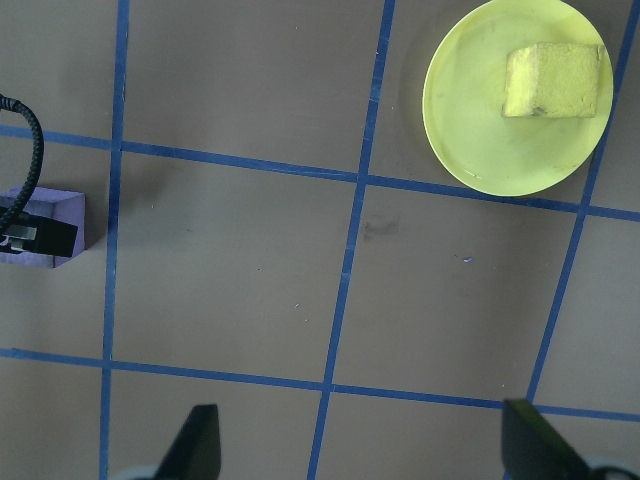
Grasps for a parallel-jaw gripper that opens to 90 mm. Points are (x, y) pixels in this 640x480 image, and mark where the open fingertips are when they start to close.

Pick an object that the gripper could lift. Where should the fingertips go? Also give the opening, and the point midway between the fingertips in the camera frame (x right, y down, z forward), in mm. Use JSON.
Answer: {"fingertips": [[548, 39], [549, 127]], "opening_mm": 77, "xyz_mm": [205, -141, 420]}

